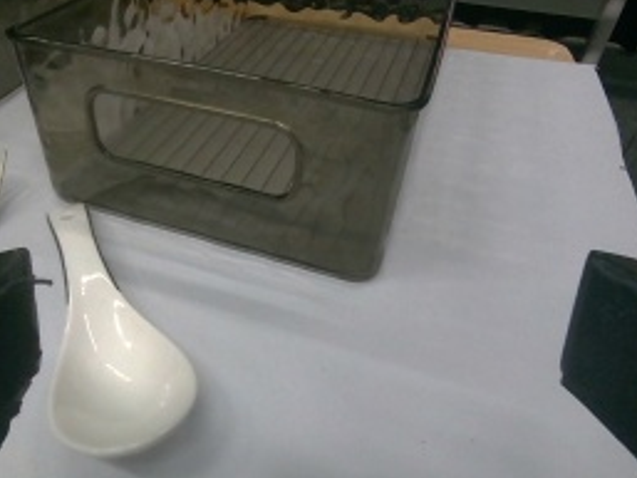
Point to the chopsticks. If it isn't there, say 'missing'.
missing
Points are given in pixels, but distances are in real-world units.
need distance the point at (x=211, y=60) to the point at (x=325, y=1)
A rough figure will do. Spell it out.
four inches
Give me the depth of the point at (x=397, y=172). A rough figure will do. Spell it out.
seven inches
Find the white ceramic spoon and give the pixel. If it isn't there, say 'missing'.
(x=120, y=365)
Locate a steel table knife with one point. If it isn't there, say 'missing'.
missing
